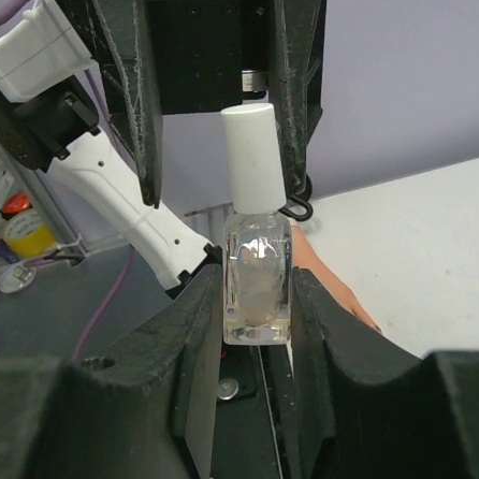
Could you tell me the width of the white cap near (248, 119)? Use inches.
approx. 0.6 in
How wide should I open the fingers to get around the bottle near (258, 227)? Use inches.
approx. 0.7 in
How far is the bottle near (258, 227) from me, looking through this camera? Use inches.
approx. 5.3 in
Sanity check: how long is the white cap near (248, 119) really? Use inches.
approx. 1.2 in
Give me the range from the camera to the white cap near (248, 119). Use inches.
approx. 5.0 in
